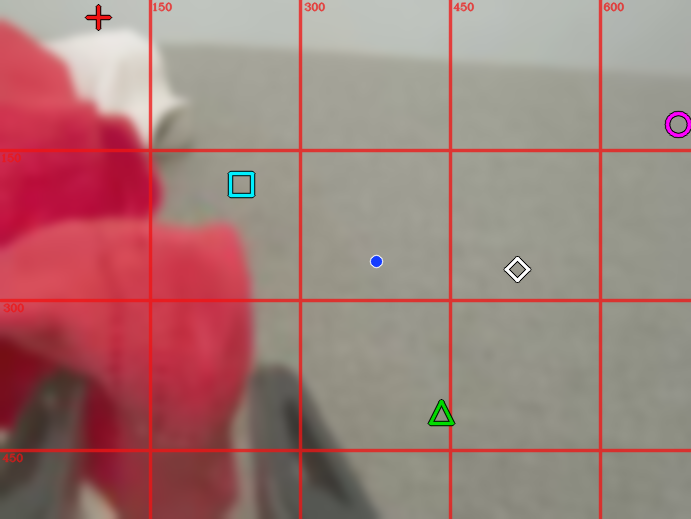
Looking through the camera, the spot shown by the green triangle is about 22.2 centimetres away.
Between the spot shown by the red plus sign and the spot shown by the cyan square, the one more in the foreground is the spot shown by the cyan square.
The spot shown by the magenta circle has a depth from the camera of 40.8 centimetres.
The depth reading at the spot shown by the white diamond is 28.0 centimetres.
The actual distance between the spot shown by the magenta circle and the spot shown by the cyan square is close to 21.8 centimetres.
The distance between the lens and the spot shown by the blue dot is 27.4 centimetres.
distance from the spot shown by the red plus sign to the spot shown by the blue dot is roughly 43.0 centimetres
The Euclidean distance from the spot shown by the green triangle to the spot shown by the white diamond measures 7.5 centimetres.
